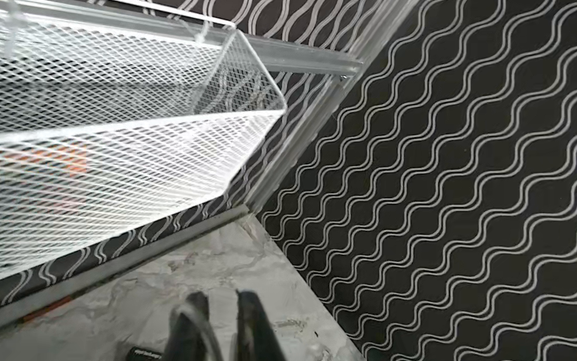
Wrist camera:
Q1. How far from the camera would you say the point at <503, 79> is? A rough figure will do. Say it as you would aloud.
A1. sixty-one centimetres

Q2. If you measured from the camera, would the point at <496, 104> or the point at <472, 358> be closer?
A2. the point at <496, 104>

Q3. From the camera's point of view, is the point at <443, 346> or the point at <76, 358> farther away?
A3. the point at <443, 346>

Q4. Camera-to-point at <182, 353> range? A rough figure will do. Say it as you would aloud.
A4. seven centimetres

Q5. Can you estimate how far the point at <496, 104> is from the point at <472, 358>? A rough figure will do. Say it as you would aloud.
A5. forty-one centimetres

